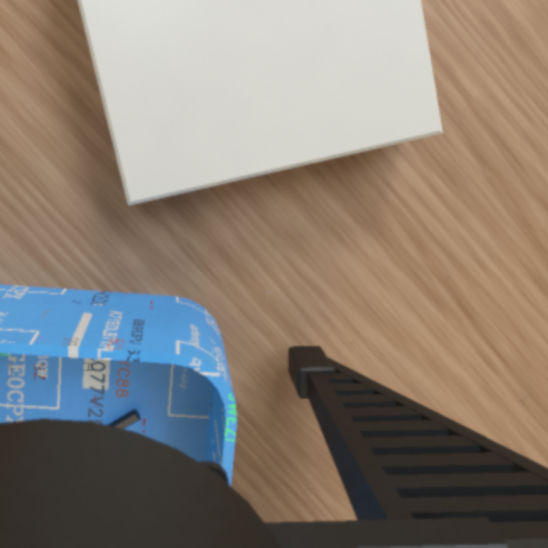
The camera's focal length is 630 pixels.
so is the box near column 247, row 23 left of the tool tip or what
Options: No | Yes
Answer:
No
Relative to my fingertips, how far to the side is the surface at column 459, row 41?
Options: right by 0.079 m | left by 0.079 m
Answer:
right by 0.079 m
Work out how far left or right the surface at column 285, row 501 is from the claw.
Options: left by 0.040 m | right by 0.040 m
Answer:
right by 0.040 m
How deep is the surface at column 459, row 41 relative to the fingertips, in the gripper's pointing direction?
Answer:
0.006 m.
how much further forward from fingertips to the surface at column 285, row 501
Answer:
0.007 m.
